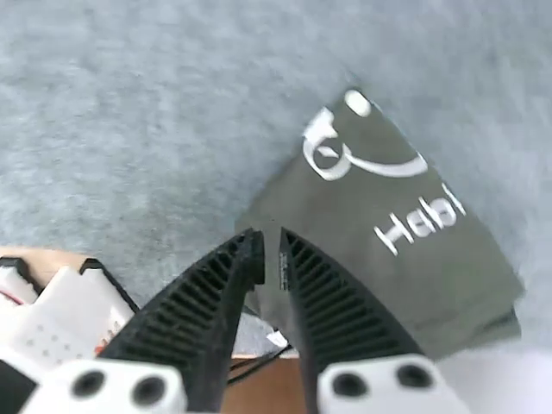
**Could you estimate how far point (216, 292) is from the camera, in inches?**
The distance between the lens and point (216, 292) is 4.2 in.

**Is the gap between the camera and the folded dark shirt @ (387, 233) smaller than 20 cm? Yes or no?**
No.

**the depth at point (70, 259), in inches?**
The distance from the camera to point (70, 259) is 10.4 in.

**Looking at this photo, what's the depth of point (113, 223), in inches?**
Point (113, 223) is at a depth of 10.2 in.

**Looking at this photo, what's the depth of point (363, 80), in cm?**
Looking through the camera, point (363, 80) is about 24.4 cm away.

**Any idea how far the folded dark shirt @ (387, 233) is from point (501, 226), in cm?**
Between the folded dark shirt @ (387, 233) and point (501, 226), the distance is 10.4 cm.

